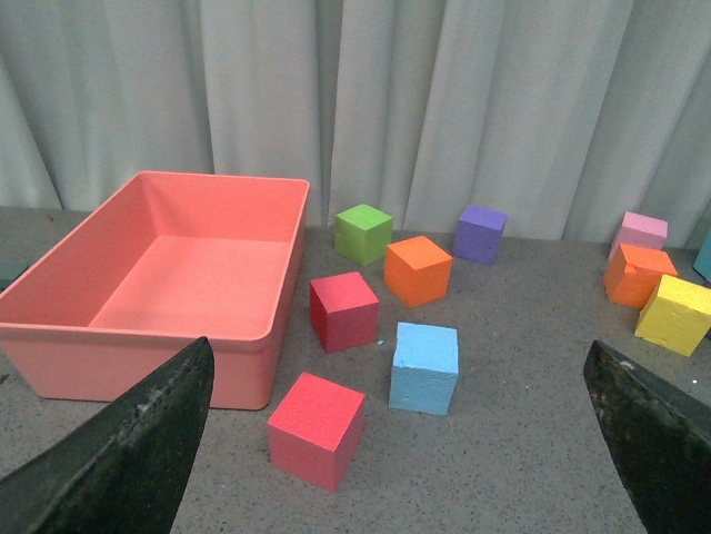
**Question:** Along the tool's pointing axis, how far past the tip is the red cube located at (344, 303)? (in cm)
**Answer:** 31.5 centimetres.

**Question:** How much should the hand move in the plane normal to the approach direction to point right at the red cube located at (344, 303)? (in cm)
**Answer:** 1.9 centimetres to the left; 19.3 centimetres down.

